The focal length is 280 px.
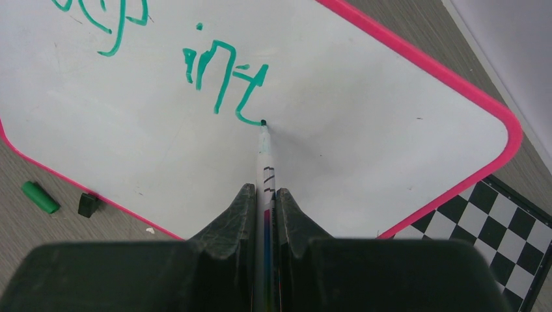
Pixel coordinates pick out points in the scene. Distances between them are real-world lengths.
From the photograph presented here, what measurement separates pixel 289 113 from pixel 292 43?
43mm

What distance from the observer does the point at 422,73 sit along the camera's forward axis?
14.6 centimetres

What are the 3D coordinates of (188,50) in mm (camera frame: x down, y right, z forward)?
(-66, -51, 169)

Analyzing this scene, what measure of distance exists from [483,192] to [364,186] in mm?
294

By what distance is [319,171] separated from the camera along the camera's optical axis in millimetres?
202

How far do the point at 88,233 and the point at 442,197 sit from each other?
14.06 inches

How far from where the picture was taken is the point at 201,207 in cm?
26.1

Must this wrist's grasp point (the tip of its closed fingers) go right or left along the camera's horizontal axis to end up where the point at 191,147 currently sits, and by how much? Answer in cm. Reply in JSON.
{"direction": "left", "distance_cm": 6.0}

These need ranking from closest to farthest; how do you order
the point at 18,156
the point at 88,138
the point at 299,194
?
the point at 299,194
the point at 88,138
the point at 18,156

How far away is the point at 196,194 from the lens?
0.251 meters

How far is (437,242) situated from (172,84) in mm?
186

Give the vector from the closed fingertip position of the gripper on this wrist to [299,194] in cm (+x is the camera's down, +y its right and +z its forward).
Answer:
(0.9, 2.4, 7.0)

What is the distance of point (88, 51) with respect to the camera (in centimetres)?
18.7

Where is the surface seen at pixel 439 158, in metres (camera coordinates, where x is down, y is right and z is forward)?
(0.000, 0.103, 0.173)

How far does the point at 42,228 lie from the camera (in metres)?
0.313

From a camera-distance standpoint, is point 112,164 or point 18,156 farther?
point 18,156

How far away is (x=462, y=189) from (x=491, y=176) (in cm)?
27.7

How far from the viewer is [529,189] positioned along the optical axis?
16.52 inches

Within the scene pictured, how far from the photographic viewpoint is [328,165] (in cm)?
19.7

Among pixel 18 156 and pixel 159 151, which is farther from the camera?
pixel 18 156

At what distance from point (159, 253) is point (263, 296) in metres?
0.070

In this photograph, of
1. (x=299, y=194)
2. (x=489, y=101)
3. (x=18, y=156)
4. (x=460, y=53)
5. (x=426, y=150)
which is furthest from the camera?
(x=460, y=53)

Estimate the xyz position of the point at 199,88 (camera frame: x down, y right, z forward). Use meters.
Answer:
(-0.047, -0.048, 0.183)

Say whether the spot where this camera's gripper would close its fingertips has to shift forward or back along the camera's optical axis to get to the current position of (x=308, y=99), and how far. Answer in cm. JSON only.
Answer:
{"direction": "forward", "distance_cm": 2.1}

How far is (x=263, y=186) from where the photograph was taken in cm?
13.6

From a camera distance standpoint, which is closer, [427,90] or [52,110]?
[427,90]

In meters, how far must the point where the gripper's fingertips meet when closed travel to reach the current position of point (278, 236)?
0.049
